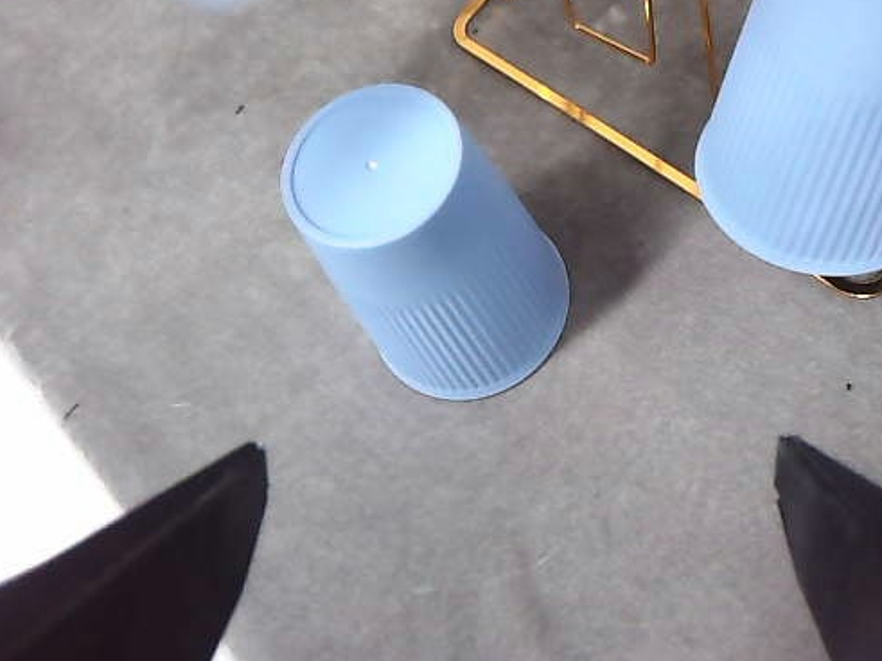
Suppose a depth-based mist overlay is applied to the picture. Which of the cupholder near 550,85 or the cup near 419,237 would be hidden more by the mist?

the cupholder

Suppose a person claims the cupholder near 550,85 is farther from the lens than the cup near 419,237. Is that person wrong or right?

right

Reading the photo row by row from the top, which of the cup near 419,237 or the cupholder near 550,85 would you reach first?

the cupholder

